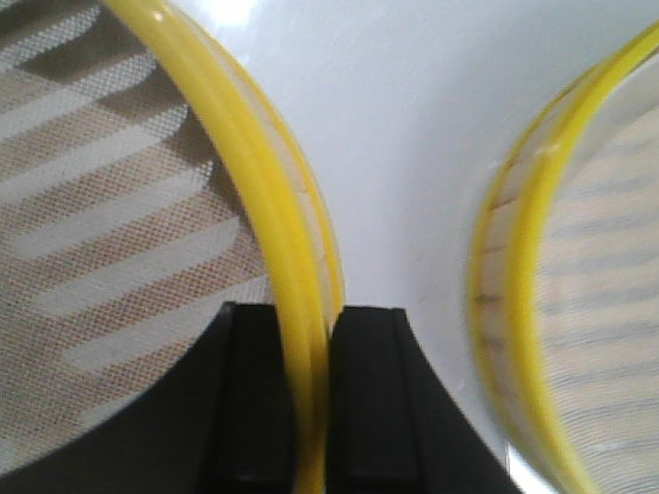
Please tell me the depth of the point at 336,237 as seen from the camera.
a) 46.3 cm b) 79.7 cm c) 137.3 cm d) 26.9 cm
d)
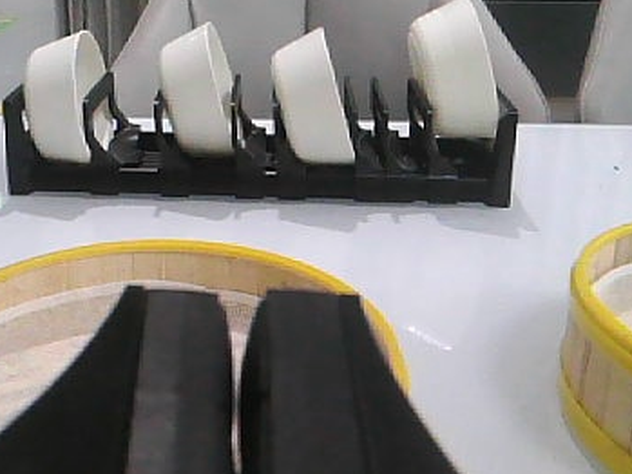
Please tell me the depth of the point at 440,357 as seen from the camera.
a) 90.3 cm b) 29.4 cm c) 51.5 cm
c)
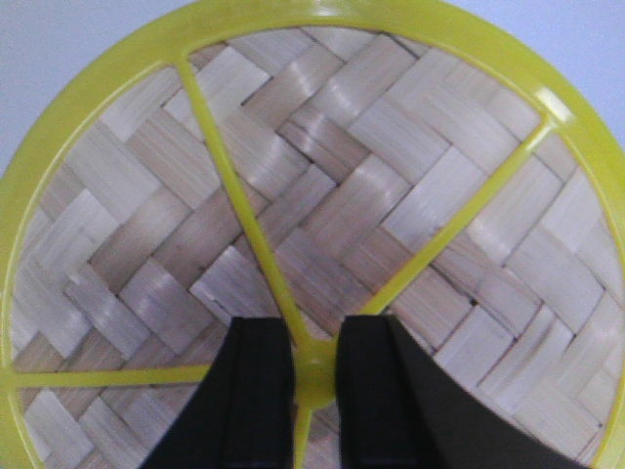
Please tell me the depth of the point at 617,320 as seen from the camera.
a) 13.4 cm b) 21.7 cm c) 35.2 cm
a)
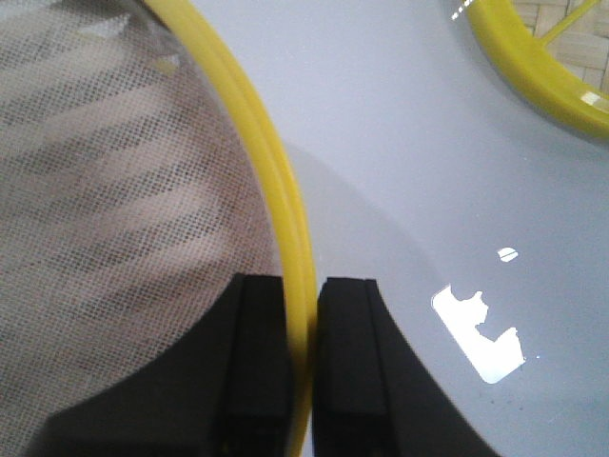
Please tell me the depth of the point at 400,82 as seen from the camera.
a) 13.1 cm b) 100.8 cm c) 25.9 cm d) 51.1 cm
c)
